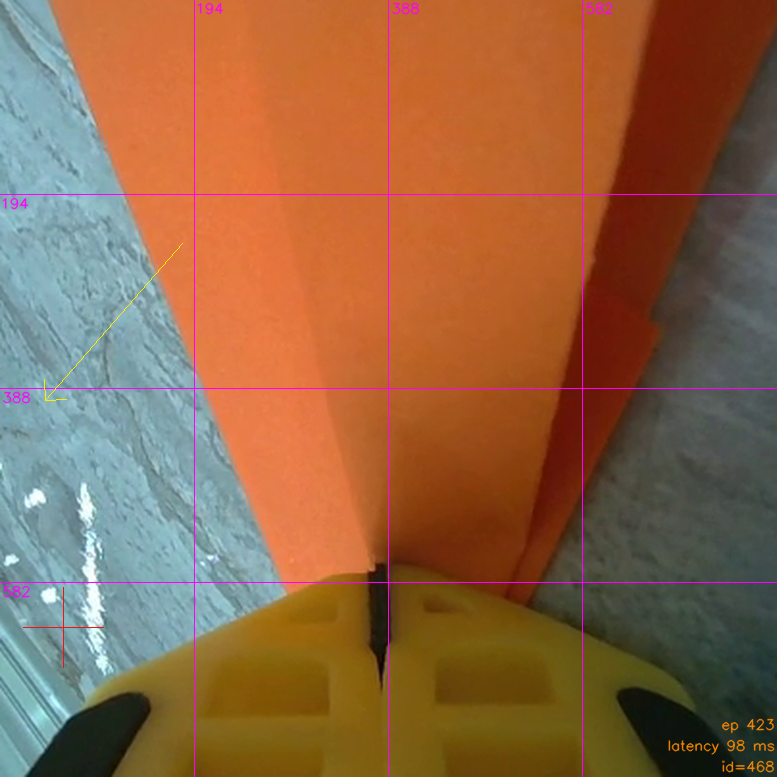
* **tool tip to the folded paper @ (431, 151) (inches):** 2.3
